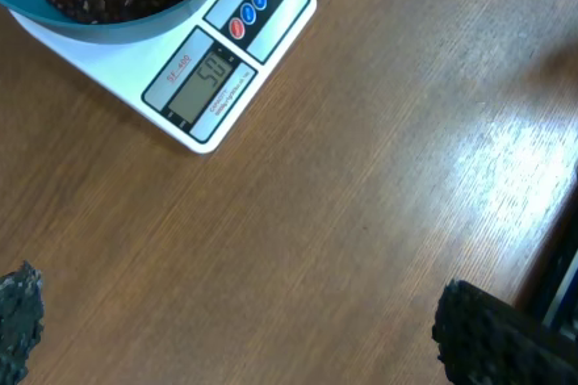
Which direction and how far sideways to align the fingertips with the scale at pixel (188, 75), in centimetres?

Around 4.1 cm to the left.

What is the remaining forward travel for the fingers to reach the scale, in centimetres?

Approximately 22.3 cm.

